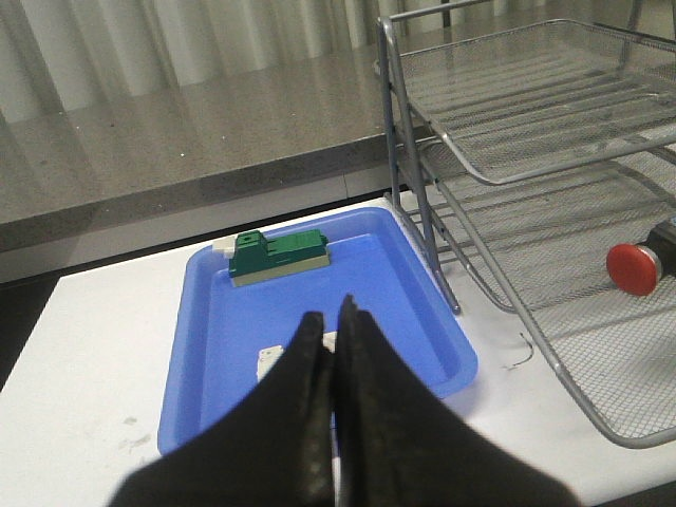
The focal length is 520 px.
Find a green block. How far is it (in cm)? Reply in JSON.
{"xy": [261, 259], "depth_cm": 60.0}
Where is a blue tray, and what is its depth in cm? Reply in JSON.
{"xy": [228, 322], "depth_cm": 55.6}
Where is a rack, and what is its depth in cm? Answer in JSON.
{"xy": [564, 105], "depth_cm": 52.1}
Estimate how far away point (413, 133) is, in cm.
49.9
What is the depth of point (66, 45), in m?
1.122
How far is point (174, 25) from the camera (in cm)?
114.0
